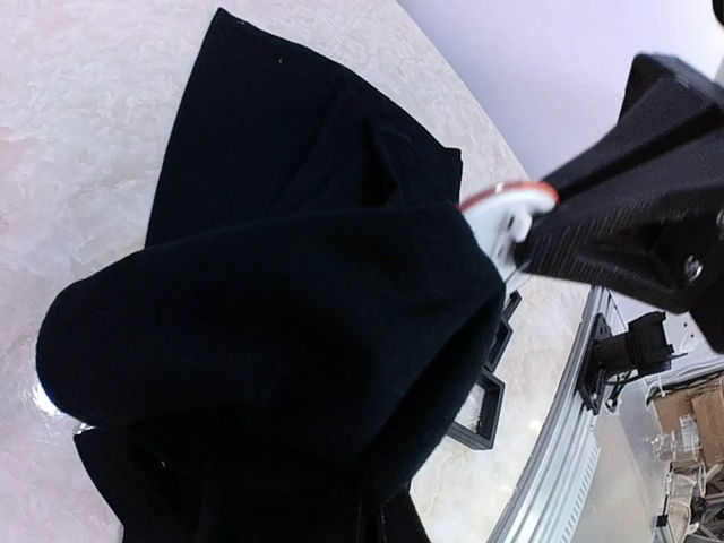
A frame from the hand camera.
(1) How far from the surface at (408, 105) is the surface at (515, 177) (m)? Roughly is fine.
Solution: 0.23 meters
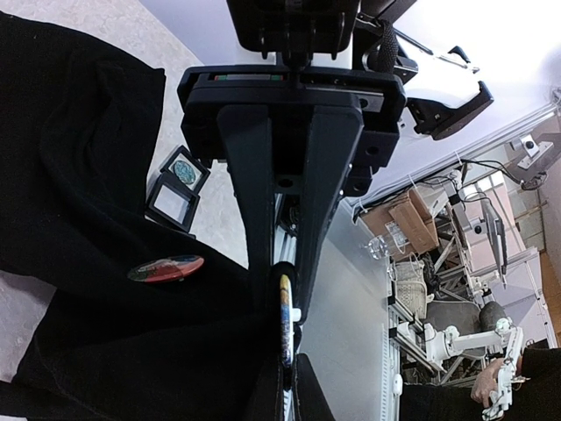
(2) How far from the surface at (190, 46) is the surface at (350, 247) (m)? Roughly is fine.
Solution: 0.65 meters
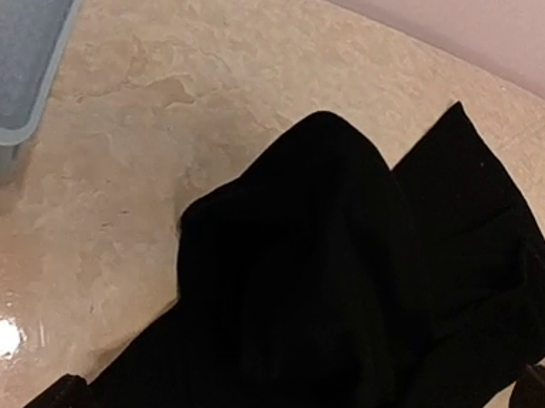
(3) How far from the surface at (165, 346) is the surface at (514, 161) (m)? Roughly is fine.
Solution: 0.58 meters
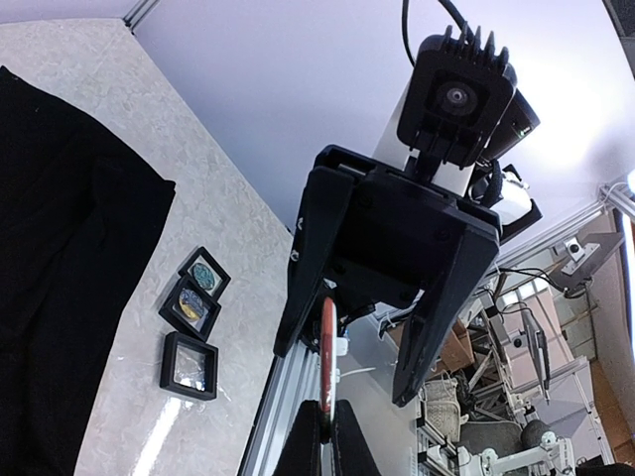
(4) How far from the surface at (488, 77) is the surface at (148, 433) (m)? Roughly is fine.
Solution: 0.40 meters
